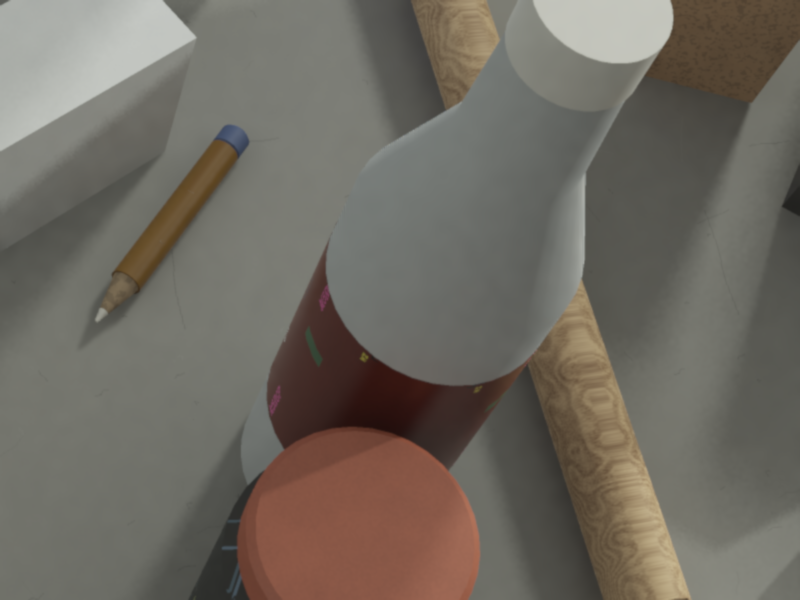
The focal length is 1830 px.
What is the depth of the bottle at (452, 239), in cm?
43.9
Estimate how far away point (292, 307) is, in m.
0.580
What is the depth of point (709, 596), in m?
0.570
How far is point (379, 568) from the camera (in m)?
0.435
